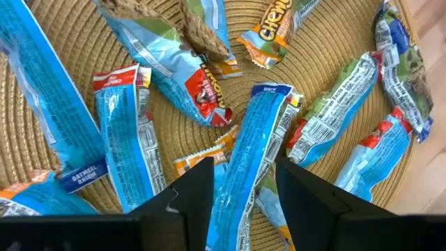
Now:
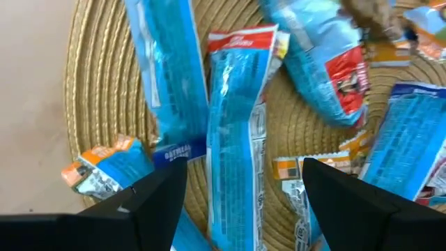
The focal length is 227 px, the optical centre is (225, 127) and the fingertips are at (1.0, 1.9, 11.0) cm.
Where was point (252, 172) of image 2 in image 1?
[148, 175]
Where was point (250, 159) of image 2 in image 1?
[144, 166]
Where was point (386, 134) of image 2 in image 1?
[242, 126]
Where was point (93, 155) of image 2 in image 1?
[9, 191]
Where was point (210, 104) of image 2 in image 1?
[101, 132]
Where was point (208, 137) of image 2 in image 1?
[105, 156]
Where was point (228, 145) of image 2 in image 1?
[122, 159]
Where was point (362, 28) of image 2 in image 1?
[202, 54]
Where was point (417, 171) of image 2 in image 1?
[259, 149]
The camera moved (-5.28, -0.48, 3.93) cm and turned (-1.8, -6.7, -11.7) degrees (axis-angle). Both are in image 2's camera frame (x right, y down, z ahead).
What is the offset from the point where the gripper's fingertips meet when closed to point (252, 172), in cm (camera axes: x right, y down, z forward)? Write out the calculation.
Match in image 1: (148, 175)
Lens distortion: small
Corrected for the turn = (148, 175) rotated by (1.8, 6.7, 11.7) degrees = (170, 153)
Shift in x = 170 − 252 = -82 px
Pixels from centre = 170 − 225 = -55 px
Depth = (focal length × move right − pixels from centre × move ahead) / shift = (227 × (-5.28) − (-55) × 3.93) / (-82) = (-1198.56 − (-216.15)) / (-82) = -982.41 / (-82) = 12.0 cm
Right of the camera = (x − centre x) × depth / focal length = (252 − 225) × 12.0 / 227 = 1.4 cm
Down from the camera = (y − centre y) × depth / focal length = (172 − 127) × 12.0 / 227 = 2.4 cm
From the fingertips = (right, down, depth) − fingertips = (1.4, 2.4, 12.0) − (1.0, 1.9, 11.0) = (0.4, 0.5, 1.0) cm
Between the fingers? maybe
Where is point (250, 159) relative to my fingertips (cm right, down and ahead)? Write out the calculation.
Match in image 1: (144, 166)
Lens distortion: small
Corrected for the turn = (144, 166) rotated by (1.8, 6.7, 11.7) degrees = (168, 144)
Shift in x = 168 − 250 = -82 px
Pixels from centre = 168 − 225 = -57 px
Depth = (focal length × move right − pixels from centre × move ahead) / shift = (227 × (-5.28) − (-57) × 3.93) / (-82) = (-1198.56 − (-224.01)) / (-82) = -974.55 / (-82) = 11.9 cm
Right of the camera = (x − centre x) × depth / focal length = (250 − 225) × 11.9 / 227 = 1.3 cm
Down from the camera = (y − centre y) × depth / focal length = (159 − 127) × 11.9 / 227 = 1.7 cm
From the fingertips = (right, down, depth) − fingertips = (1.3, 1.7, 11.9) − (1.0, 1.9, 11.0) = (0.3, -0.2, 0.9) cm
Between the fingers? maybe
